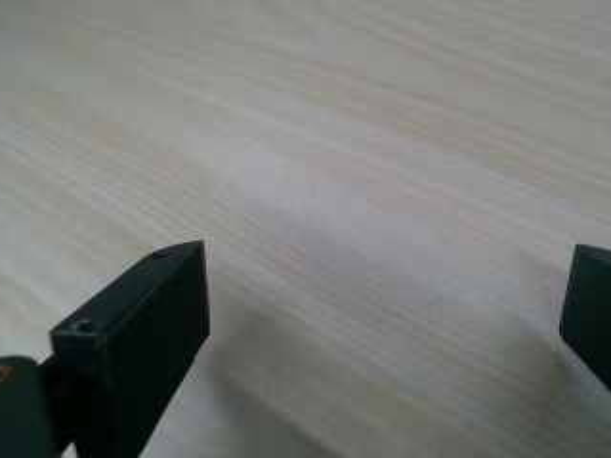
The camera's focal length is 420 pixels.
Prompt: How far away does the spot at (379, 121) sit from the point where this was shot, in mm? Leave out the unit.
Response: 139

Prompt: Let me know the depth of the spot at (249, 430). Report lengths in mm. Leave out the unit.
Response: 96

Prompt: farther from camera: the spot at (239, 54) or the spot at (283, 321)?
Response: spot at (239, 54)

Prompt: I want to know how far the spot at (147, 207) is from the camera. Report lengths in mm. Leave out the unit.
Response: 129

